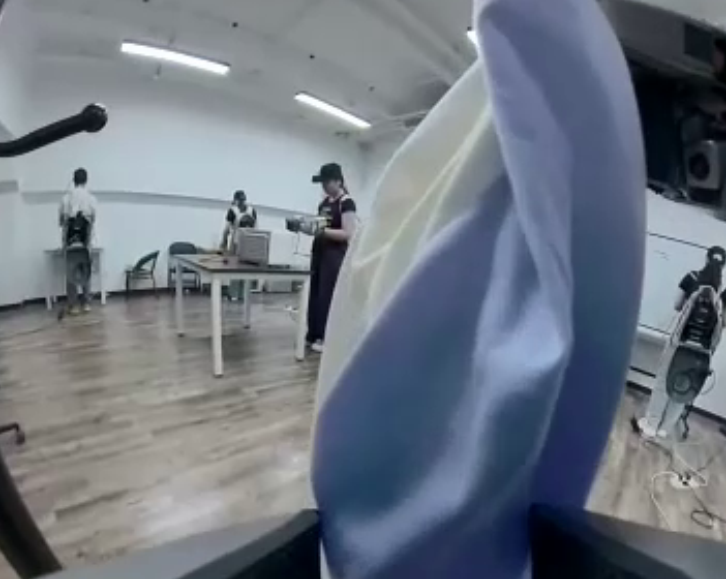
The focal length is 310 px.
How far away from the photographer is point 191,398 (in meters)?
1.79

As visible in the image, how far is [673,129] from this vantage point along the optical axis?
4.86 inches

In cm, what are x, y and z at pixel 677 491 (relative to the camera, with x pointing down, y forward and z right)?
(111.2, 99.8, 185.0)

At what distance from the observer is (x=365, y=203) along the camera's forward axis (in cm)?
635.2

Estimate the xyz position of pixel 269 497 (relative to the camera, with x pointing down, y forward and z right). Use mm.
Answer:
(801, 1069, -408)

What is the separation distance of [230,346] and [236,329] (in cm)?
51.1

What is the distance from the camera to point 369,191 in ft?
20.35

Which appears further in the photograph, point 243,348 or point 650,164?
point 243,348

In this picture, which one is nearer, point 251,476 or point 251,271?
point 251,476

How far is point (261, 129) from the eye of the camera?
16.672ft

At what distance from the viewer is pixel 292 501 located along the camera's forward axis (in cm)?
106.1

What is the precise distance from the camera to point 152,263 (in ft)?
14.34

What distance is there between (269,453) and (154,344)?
1.91 m

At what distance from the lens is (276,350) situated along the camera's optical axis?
9.172 feet

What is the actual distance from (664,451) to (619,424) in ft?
1.47

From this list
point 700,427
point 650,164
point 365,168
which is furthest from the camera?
point 365,168

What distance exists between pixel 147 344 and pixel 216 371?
1014 mm

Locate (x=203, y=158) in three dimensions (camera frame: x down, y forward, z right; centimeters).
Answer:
(-203.2, 464.6, -241.1)

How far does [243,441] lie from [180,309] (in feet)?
6.52

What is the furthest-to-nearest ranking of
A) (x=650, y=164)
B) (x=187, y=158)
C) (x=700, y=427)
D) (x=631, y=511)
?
(x=187, y=158) > (x=700, y=427) > (x=631, y=511) > (x=650, y=164)

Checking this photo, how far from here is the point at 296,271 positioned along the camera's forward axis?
2448mm

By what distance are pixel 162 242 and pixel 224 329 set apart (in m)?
2.35

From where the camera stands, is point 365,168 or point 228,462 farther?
point 365,168
